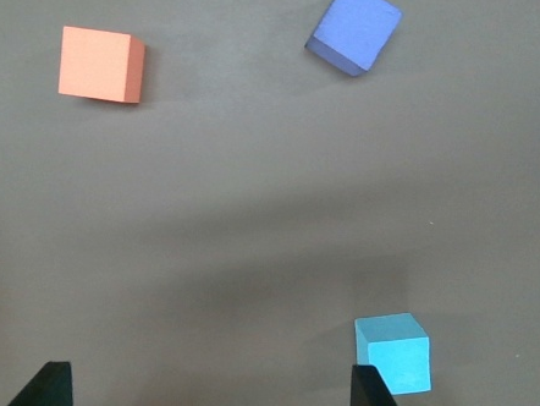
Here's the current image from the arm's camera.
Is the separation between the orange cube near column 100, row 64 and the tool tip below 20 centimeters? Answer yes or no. no
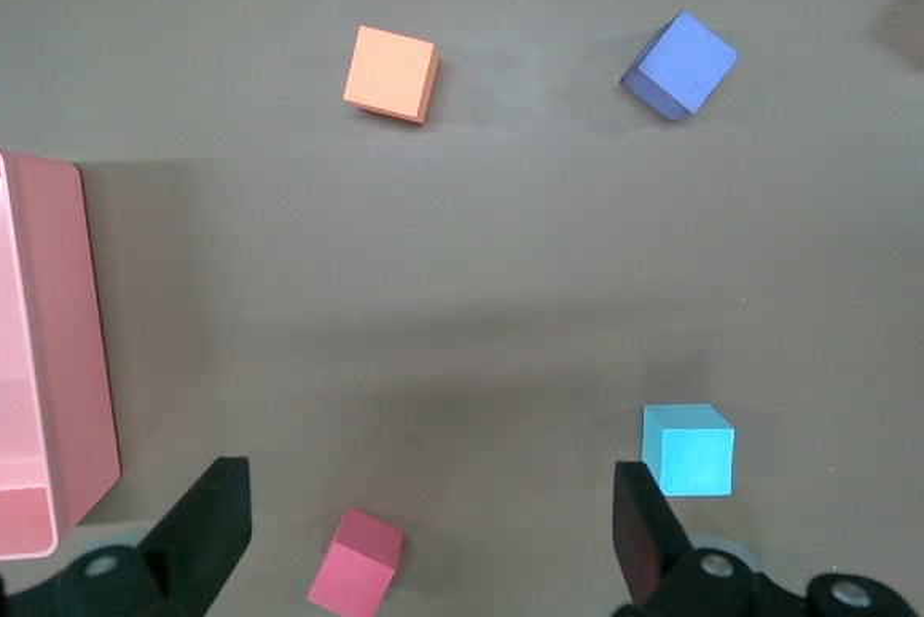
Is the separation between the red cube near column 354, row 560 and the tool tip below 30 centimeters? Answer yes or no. no
